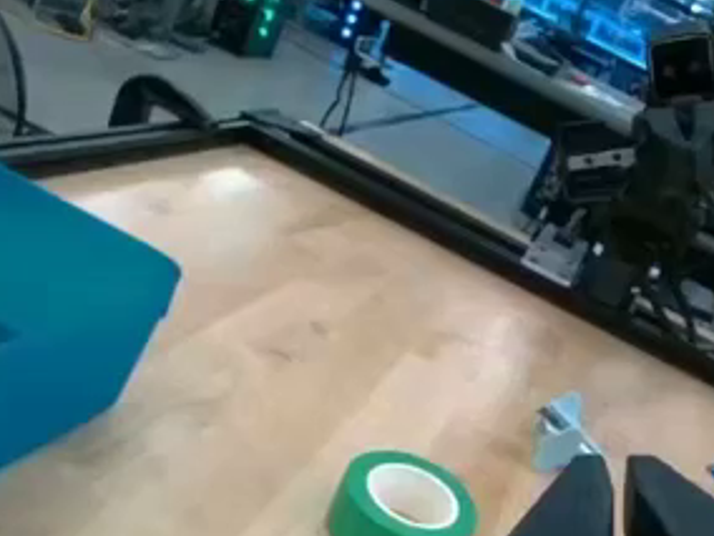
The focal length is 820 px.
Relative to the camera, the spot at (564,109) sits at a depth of 1054 millimetres.
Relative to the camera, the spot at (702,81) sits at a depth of 544 millimetres.
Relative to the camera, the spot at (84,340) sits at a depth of 330 millimetres.
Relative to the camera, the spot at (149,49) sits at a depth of 3972 millimetres.
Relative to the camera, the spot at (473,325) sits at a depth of 602 millimetres.
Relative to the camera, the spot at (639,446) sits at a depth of 515 millimetres.
